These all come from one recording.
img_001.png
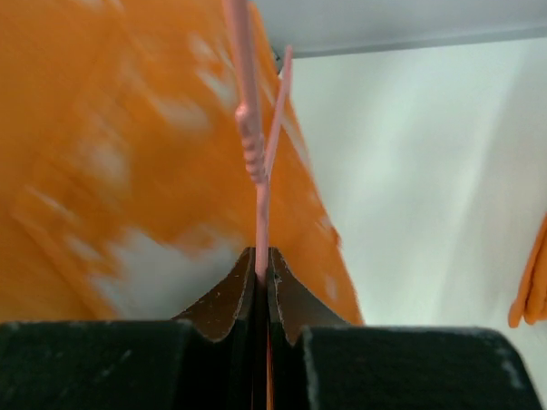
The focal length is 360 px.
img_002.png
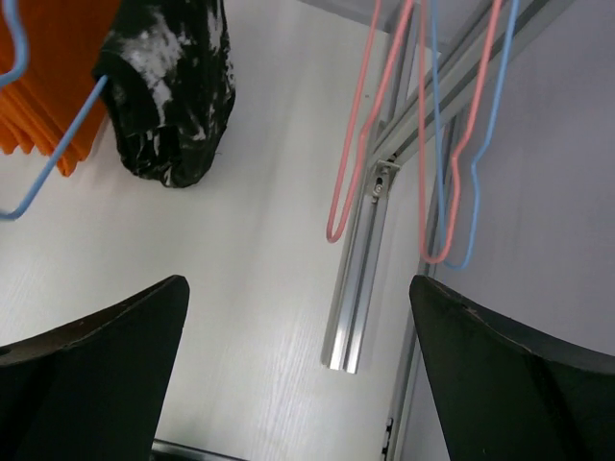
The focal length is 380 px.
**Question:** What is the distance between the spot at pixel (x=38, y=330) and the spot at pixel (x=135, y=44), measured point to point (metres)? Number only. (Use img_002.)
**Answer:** 0.405

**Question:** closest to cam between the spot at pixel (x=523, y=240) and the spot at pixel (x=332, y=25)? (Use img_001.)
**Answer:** spot at pixel (x=523, y=240)

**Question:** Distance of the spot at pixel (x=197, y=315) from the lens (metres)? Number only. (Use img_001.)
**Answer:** 0.080

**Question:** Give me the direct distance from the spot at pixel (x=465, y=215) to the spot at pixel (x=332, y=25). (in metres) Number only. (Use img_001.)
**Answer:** 0.461

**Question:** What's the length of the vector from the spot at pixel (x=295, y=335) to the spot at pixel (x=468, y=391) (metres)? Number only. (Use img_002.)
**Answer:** 0.442

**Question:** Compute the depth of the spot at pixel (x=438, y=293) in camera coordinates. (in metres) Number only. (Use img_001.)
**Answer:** 0.459

